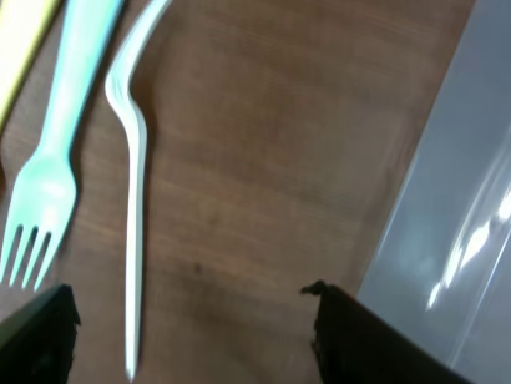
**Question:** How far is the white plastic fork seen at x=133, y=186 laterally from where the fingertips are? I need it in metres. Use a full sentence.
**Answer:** Measured sideways from the fingers, the position of the white plastic fork seen at x=133, y=186 is 0.028 m to the left.

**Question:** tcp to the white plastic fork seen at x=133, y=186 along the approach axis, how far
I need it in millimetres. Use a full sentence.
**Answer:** In the gripper's forward direction, the gap from the tips to the white plastic fork seen at x=133, y=186 measures 84 mm.

